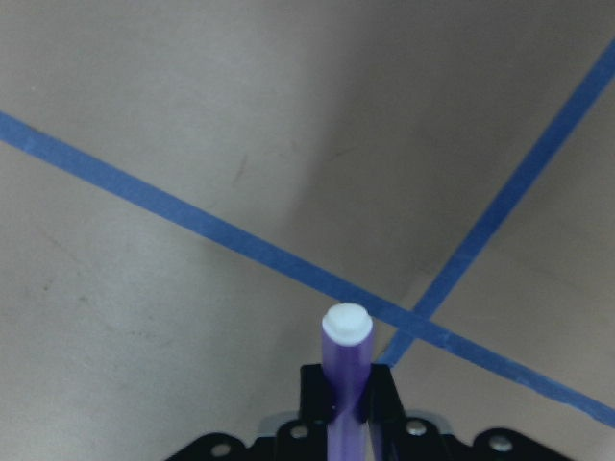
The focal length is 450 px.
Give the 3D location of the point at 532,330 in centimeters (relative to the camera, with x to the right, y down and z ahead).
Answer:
(10.5, 4.6, 20.9)

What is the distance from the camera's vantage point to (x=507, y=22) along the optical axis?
0.511ft

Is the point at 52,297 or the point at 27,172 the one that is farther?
the point at 52,297

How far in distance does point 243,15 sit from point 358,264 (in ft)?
0.343

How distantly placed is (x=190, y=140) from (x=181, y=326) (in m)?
0.082

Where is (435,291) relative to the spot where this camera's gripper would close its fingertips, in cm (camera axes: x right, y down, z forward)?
(4.3, -3.1, 3.7)

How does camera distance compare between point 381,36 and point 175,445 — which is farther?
point 175,445

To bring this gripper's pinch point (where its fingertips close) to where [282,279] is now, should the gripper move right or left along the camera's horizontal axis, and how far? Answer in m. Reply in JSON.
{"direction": "left", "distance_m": 0.024}

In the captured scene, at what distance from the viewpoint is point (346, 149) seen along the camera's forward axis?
0.170 meters

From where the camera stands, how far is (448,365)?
214 millimetres

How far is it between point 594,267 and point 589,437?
10.7cm

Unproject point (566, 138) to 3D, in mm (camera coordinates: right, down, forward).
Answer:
(100, -37, 174)

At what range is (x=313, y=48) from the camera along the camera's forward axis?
0.509 feet

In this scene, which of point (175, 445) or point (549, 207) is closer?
point (549, 207)

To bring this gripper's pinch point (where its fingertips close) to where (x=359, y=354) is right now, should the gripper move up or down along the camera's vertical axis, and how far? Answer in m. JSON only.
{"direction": "up", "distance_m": 0.020}

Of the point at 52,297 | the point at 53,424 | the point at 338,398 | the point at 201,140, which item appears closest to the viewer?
the point at 338,398

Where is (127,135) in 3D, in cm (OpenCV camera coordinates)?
(-6.7, -3.5, 16.3)

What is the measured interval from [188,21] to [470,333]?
6.88 inches

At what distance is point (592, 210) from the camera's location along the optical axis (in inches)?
7.34

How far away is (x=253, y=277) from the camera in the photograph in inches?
7.43

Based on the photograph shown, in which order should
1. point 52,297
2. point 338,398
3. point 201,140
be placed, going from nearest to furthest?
point 338,398, point 201,140, point 52,297

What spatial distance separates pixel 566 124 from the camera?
0.562ft

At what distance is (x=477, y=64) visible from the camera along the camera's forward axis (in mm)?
161

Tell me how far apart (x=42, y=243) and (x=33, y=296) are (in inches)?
1.01

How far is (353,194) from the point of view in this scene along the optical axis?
0.177 meters

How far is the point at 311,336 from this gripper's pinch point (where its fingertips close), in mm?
45
